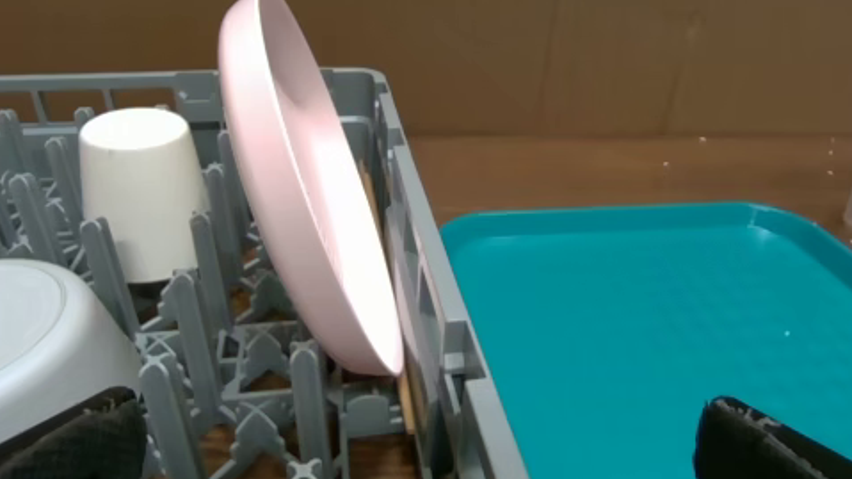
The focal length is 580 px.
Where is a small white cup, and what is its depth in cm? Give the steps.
Position in the image: (143, 180)
Endpoints: (137, 110), (152, 282)
Size in pixels = √((152 - 137)² + (282 - 110)²) = 173 px
Physical size ≈ 9.9 cm
Distance from the camera = focal length · physical size / size in pixels = 580 · 9.9 / 173 = 33.2 cm
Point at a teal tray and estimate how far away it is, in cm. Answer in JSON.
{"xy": [653, 308], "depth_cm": 37.7}
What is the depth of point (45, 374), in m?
0.200
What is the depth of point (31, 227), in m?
0.328
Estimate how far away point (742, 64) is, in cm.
60.3
